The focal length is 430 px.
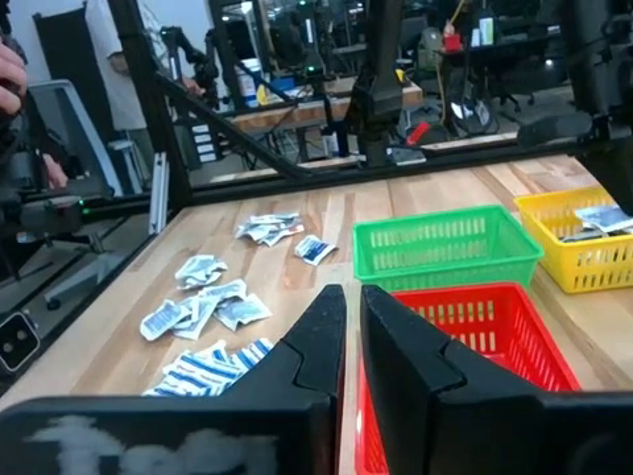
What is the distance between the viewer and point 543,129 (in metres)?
0.35

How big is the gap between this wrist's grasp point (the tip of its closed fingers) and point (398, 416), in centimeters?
3.5

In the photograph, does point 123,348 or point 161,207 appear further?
point 161,207

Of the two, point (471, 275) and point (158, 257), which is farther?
point (158, 257)

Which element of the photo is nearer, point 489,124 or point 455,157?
point 455,157

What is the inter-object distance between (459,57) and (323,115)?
288.8cm

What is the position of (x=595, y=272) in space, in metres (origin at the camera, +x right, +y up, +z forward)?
(0.231, -0.029, 0.350)

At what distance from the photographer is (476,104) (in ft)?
12.82

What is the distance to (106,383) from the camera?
364 mm

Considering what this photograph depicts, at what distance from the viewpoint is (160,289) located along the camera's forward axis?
0.51m

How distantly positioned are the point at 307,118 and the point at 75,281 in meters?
1.73

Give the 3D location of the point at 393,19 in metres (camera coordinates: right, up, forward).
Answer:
(0.111, 0.315, 0.614)

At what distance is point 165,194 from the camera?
29.24 inches

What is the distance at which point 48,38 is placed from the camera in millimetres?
2940

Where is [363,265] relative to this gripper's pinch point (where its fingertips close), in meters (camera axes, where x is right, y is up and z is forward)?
(0.032, -0.008, 0.289)

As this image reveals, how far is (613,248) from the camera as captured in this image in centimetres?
33.7

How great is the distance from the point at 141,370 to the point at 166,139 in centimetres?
47.7

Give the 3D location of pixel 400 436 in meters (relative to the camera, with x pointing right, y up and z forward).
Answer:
(0.015, -0.036, 0.077)

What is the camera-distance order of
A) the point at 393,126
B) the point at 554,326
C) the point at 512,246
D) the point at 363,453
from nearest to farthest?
the point at 363,453
the point at 554,326
the point at 512,246
the point at 393,126

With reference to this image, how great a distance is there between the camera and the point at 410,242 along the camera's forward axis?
44.4cm

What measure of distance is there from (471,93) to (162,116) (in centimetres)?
385.2

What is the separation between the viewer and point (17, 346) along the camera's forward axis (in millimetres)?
395

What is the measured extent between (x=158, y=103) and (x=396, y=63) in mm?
391

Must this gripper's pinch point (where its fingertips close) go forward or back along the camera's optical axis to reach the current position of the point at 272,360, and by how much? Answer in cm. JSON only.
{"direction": "back", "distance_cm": 4.1}

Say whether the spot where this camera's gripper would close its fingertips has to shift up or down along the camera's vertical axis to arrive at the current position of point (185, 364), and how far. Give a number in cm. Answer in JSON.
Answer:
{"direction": "down", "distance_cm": 8.2}

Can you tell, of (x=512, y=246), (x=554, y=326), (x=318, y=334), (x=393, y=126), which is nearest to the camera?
(x=318, y=334)

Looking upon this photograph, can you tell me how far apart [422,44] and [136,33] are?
3916mm
